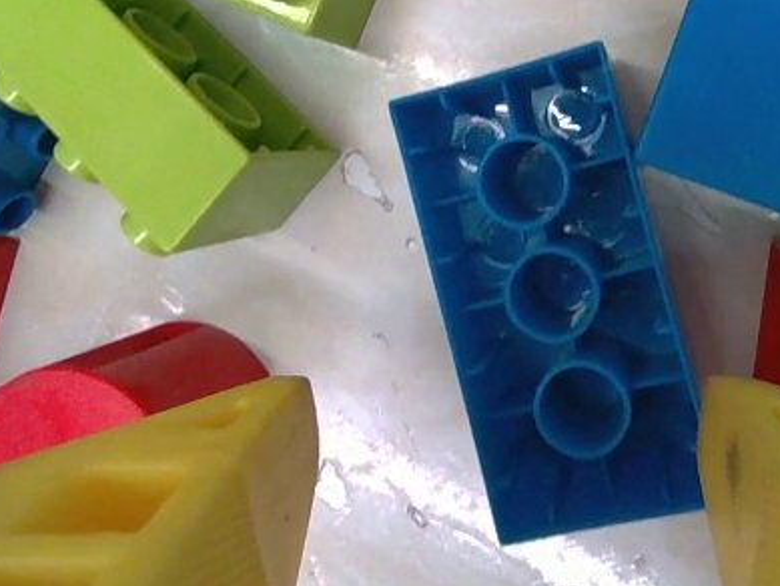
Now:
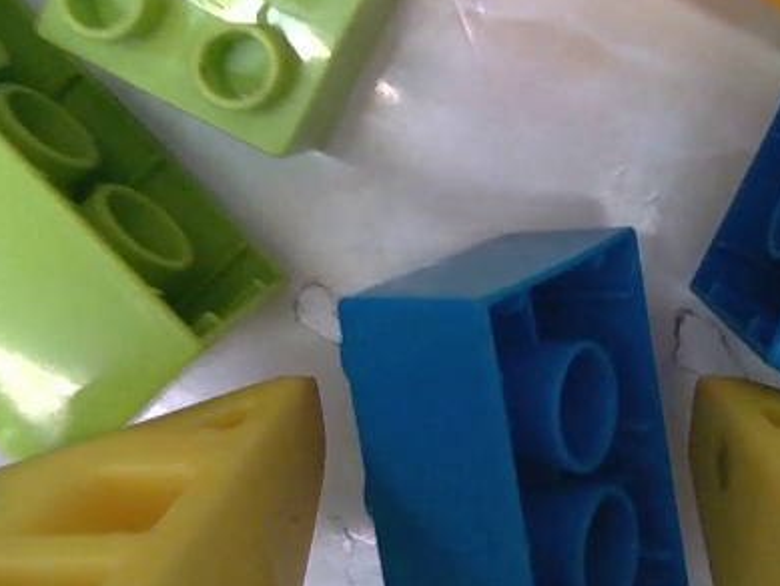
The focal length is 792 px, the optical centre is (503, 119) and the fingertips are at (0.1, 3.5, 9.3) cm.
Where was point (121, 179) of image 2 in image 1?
[210, 73]
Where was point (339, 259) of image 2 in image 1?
[373, 130]
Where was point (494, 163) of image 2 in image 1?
[483, 46]
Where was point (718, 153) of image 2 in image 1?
[660, 23]
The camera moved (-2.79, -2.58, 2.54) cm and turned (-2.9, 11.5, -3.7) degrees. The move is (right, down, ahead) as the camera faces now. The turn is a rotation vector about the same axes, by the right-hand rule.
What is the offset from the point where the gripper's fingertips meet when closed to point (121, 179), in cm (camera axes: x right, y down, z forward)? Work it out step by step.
Same point in image 1: (210, 73)
Lens distortion: small
With the camera's turn undone = (210, 73) rotated by (2.9, -11.5, 3.7) degrees = (15, -1)
Shift in y = -1 − 179 = -180 px
Pixels from centre = -1 − 119 = -120 px
Depth = (focal length × move down − pixels from centre × move ahead) ÷ shift = (792 × (-2.58) − (-120) × 2.54) ÷ (-180) = (-2043.36 − (-304.8)) ÷ (-180) = -1738.56 ÷ (-180) = 9.7 cm
Right of the camera = (x − centre x) × depth ÷ focal length = (121 − 503) × 9.7 ÷ 792 = -4.7 cm
Down from the camera = (y − centre y) × depth ÷ focal length = (179 − 119) × 9.7 ÷ 792 = 0.7 cm
Offset = (right, down, depth) − fingertips = (-4.7, 0.7, 9.7) − (0.1, 3.5, 9.3) = (-4.8, -2.8, 0.4) cm
Between the fingers? no
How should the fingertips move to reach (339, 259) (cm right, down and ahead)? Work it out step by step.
Same point in image 1: (373, 130)
Lens distortion: small
With the camera's turn undone = (373, 130) rotated by (2.9, -11.5, 3.7) degrees = (203, 75)
Shift in y = 75 − 259 = -184 px
Pixels from centre = 75 − 119 = -44 px
Depth = (focal length × move down − pixels from centre × move ahead) ÷ shift = (792 × (-2.58) − (-44) × 2.54) ÷ (-184) = (-2043.36 − (-111.76)) ÷ (-184) = -1931.6 ÷ (-184) = 10.5 cm
Right of the camera = (x − centre x) × depth ÷ focal length = (339 − 503) × 10.5 ÷ 792 = -2.2 cm
Down from the camera = (y − centre y) × depth ÷ focal length = (259 − 119) × 10.5 ÷ 792 = 1.9 cm
Offset = (right, down, depth) − fingertips = (-2.2, 1.9, 10.5) − (0.1, 3.5, 9.3) = (-2.3, -1.6, 1.2) cm
Between the fingers? no
